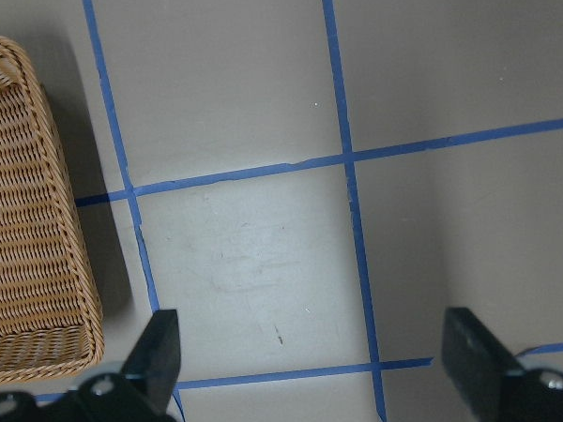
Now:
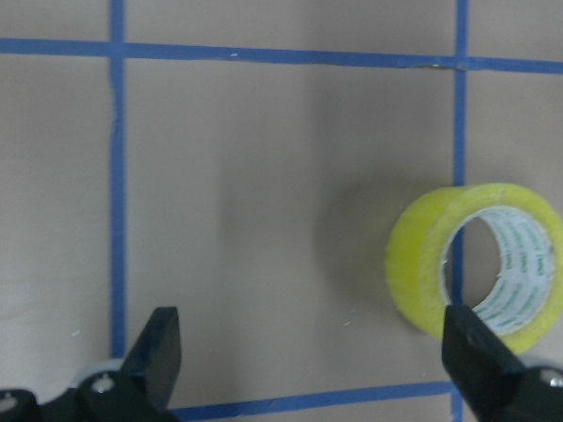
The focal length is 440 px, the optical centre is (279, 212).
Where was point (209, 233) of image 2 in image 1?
[392, 26]
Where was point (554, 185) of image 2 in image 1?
out of view
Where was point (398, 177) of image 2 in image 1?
out of view
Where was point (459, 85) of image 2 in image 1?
out of view
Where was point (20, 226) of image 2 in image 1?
[272, 40]
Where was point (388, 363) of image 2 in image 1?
[535, 106]
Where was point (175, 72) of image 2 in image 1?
out of view
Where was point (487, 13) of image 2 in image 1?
out of view
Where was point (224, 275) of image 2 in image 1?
[406, 55]
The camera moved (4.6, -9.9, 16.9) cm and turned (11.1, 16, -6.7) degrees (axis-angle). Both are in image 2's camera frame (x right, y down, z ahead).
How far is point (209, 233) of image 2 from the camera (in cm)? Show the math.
Match in image 1: (392, 26)
Lens distortion: small
With the camera's turn undone = (392, 26) rotated by (-11.1, -16, 6.7) degrees = (278, 131)
Disparity in y = 131 - 233 = -102 px
Pixels from centre = 131 - 212 = -81 px
Depth = (focal length * move down - pixels from centre * move ahead) / disparity = (440 * (-9.9) - (-81) * 16.9) / (-102) = (-4356 - (-1368.9)) / (-102) = -2987.1 / (-102) = 29.3 cm
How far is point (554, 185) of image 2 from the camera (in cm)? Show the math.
Match in image 1: out of view, so can't triangulate
Depth by eye ~ 33.5 cm
